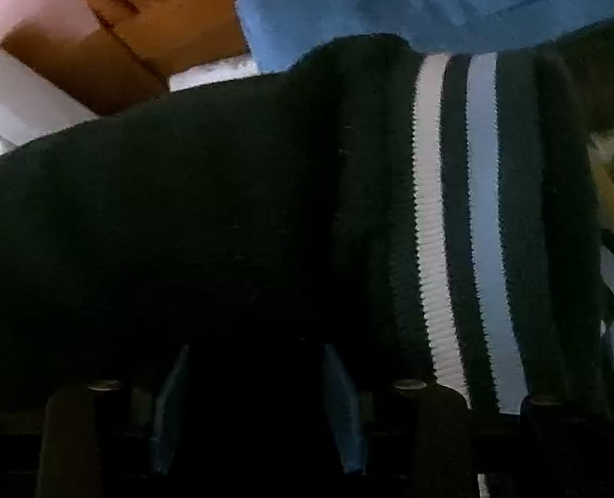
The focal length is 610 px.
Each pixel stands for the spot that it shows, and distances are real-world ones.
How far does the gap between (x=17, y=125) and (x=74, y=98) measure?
3.78 inches

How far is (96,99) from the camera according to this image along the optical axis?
61.3 cm

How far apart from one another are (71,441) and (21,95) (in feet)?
1.772

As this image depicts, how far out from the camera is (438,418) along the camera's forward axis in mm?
87

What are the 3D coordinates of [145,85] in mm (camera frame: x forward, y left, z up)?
(607, 164, 167)

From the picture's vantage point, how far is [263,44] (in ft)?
1.320

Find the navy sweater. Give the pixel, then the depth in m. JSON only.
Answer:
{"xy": [135, 233], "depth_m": 0.152}

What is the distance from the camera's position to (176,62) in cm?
58.8

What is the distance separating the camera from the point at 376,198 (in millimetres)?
147

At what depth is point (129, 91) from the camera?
610mm

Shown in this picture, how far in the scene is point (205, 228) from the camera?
149mm

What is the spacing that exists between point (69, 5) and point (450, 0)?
0.350 m

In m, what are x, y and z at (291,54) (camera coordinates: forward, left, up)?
(0.387, 0.009, 0.125)

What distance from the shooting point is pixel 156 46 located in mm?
567

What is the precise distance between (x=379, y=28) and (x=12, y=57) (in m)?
0.368
